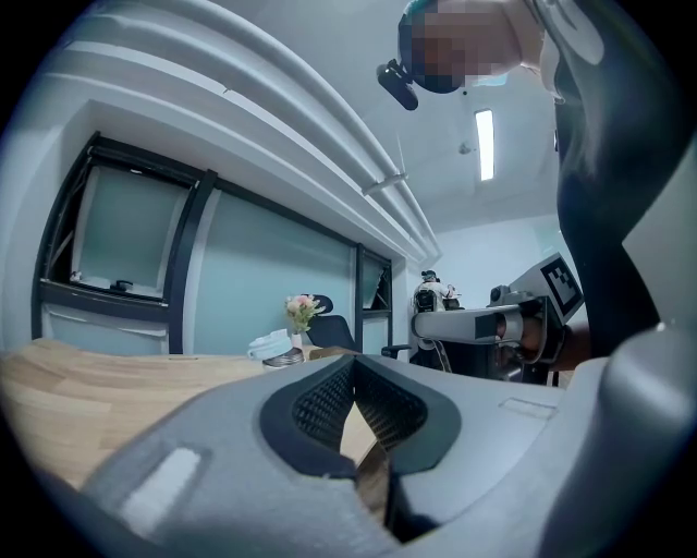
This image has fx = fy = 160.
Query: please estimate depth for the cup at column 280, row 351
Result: approx. 29.3 cm
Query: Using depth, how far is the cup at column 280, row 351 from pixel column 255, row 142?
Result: approx. 122.9 cm
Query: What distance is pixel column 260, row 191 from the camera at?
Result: approx. 104.6 cm
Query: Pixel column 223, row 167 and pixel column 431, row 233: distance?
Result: approx. 239.5 cm
